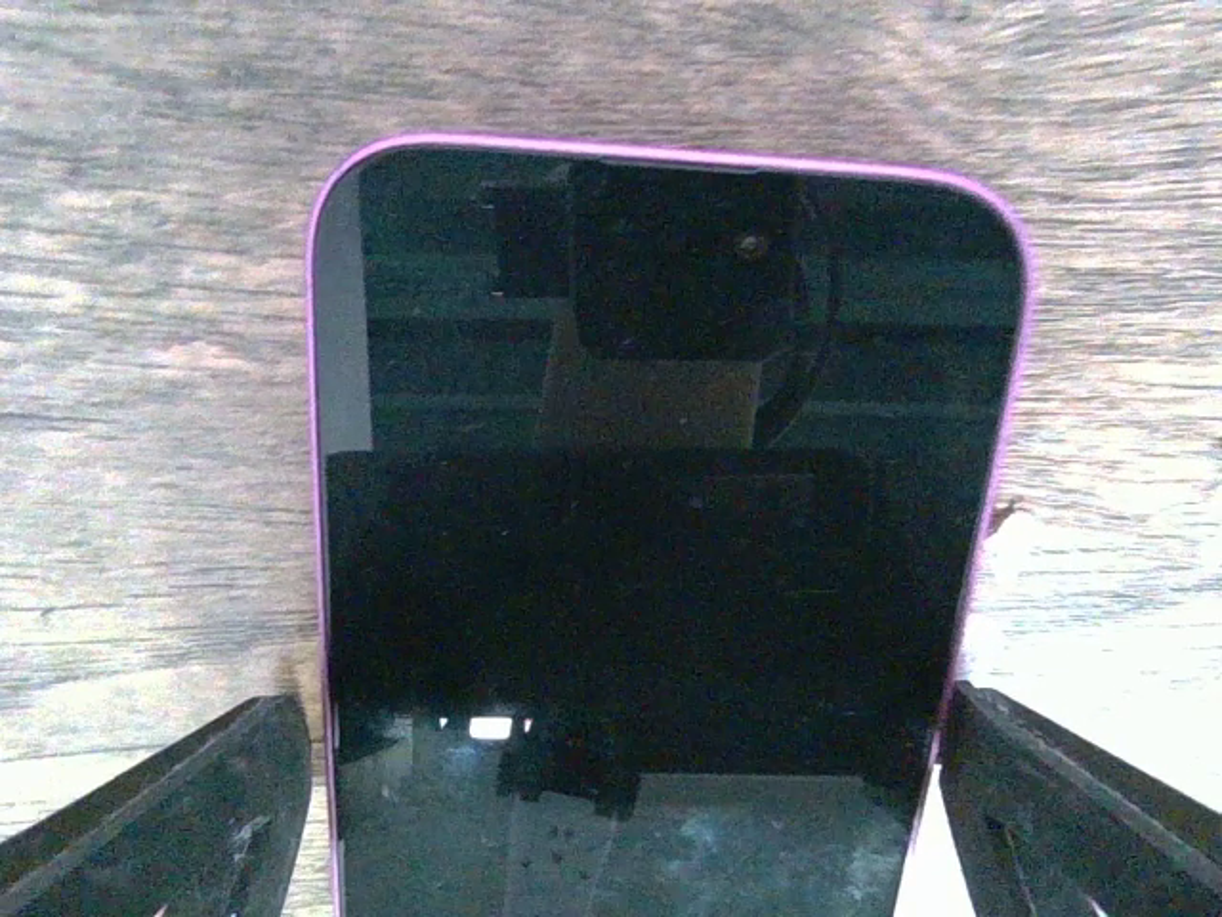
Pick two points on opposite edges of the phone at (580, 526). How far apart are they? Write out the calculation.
Real size: about 7.4 cm
Endpoints: (317, 526), (984, 526)
Apparent size = 984 - 317 = 667 px
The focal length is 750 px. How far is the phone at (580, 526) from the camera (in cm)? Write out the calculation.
Depth = focal length * real size / apparent size = 750 * 7.4 / 667 = 8.3 cm
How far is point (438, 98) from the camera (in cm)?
7.8
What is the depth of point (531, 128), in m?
0.08
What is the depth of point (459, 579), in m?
0.08
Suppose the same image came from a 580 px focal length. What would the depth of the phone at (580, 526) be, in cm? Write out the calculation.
Depth = focal length * real size / apparent size = 580 * 7.4 / 667 = 6.4 cm
